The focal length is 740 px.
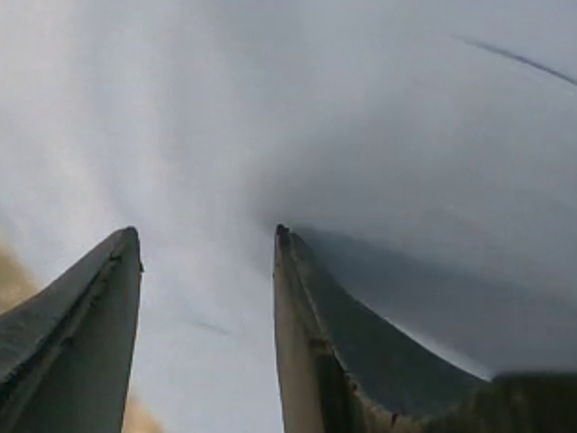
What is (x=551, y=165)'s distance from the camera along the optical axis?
0.360 ft

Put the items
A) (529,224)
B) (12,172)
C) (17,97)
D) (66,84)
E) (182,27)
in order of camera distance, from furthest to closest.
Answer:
(12,172), (17,97), (66,84), (182,27), (529,224)

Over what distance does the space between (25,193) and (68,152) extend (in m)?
0.05

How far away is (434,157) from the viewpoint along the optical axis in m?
0.12

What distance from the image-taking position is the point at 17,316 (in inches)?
3.80

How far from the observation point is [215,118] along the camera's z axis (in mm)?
158

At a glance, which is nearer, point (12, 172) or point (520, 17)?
point (520, 17)

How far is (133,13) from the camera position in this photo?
16.0 cm

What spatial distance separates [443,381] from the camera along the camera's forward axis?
0.255ft

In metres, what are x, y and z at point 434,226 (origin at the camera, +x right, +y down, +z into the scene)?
(0.025, 0.002, 0.129)

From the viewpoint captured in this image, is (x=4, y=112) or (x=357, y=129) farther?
(x=4, y=112)

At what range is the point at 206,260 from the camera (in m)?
0.19

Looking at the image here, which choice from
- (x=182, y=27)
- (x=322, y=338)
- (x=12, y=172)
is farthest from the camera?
(x=12, y=172)

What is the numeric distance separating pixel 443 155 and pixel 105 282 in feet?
0.19

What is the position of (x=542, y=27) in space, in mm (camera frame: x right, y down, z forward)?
(34, -26, 100)

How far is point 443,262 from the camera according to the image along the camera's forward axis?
0.13m

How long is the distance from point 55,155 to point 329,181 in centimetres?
12.0

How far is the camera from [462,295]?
0.13m

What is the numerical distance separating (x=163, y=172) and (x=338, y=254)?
57 mm

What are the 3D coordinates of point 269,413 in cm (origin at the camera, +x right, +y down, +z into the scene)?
(-0.6, 5.4, 20.9)

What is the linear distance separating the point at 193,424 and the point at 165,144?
0.388 ft

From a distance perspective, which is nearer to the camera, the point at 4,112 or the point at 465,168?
the point at 465,168
